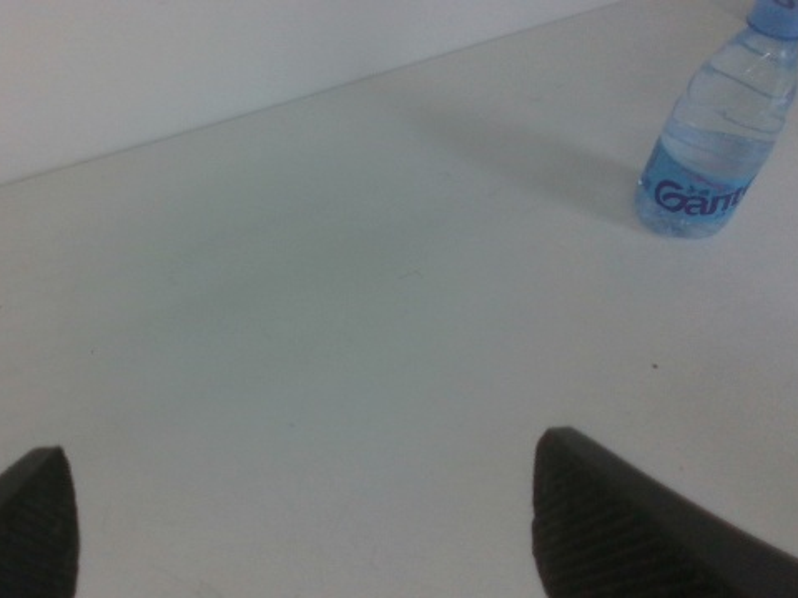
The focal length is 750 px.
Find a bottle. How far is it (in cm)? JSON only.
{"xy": [710, 142], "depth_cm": 46.4}
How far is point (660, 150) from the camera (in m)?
0.495
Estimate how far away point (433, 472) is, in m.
0.411
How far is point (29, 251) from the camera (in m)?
0.530
